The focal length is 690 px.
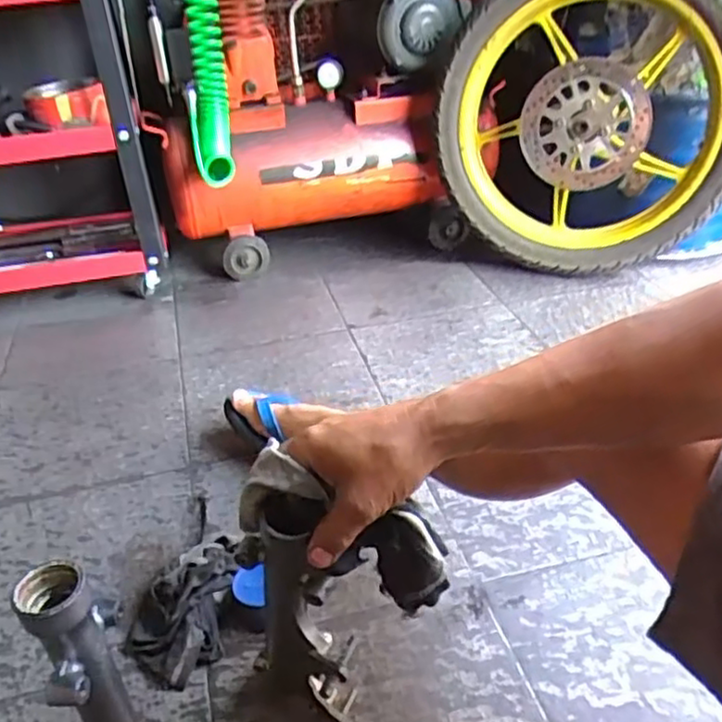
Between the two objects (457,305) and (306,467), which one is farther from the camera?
(457,305)

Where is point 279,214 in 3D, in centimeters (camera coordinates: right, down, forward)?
(-16.0, -28.5, 136.6)

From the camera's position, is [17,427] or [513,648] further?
[17,427]

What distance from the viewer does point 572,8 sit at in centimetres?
122.6

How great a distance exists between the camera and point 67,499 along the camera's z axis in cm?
88.9

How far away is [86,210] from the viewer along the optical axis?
156.5cm

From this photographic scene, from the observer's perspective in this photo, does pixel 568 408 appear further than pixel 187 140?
No

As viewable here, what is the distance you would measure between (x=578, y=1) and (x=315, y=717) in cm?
115.5

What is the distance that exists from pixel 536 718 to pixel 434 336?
2.203 feet

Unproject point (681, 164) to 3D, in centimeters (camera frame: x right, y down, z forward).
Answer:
(56.4, -34.4, 124.4)

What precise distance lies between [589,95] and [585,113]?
0.028 meters

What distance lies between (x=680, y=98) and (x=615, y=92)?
0.132m

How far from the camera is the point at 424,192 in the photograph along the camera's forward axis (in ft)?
4.633

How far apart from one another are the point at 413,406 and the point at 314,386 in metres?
0.637

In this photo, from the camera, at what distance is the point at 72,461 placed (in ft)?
3.119

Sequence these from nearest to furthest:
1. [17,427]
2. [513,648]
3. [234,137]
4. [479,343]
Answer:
[513,648] < [17,427] < [479,343] < [234,137]

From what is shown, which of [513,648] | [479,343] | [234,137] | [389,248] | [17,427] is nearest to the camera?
[513,648]

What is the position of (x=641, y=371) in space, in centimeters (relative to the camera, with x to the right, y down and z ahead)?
(16.8, 0.7, 41.7)

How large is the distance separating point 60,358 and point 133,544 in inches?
19.42

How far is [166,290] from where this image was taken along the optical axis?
1.377m

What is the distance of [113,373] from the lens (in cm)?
113.0

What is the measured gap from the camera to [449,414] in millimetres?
438

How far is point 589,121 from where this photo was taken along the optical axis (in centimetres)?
119.2
